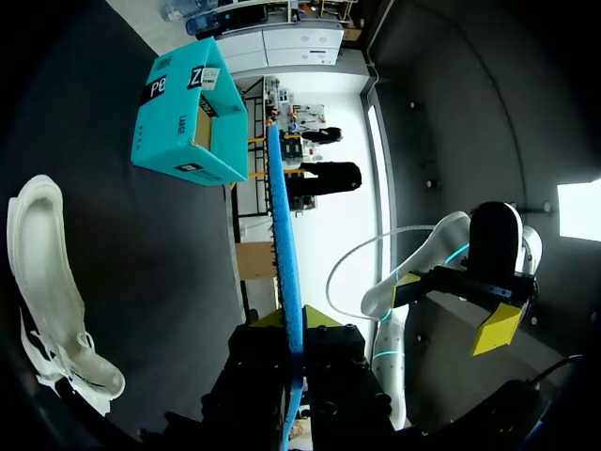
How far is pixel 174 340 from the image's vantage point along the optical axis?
1.151 feet

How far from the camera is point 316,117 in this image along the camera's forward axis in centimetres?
310.9

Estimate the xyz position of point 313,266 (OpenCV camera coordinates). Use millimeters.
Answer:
(238, 591, 3229)

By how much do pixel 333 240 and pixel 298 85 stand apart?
2.821m

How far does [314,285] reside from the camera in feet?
10.658

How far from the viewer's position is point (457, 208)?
211.0cm

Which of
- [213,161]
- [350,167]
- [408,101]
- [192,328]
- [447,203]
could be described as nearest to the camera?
[213,161]

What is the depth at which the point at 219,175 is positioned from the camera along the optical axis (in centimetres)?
50.9

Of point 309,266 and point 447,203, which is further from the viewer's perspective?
point 309,266

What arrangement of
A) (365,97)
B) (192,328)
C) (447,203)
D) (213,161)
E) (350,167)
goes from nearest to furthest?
(213,161) → (192,328) → (350,167) → (447,203) → (365,97)

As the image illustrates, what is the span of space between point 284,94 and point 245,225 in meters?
2.409

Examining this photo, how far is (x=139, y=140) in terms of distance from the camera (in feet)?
0.843

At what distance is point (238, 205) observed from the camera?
10.461 feet

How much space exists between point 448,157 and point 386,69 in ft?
6.520

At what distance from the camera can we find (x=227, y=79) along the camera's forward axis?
417 millimetres

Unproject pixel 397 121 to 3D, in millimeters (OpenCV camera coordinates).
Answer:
(1740, -1912, 2793)

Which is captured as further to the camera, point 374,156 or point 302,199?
point 374,156

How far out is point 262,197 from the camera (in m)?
3.193

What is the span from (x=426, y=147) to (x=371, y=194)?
1.317 m

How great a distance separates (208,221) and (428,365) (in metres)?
4.087

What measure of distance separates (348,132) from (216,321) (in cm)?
351.2

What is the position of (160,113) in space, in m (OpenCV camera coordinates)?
(-0.257, -0.218, 0.252)
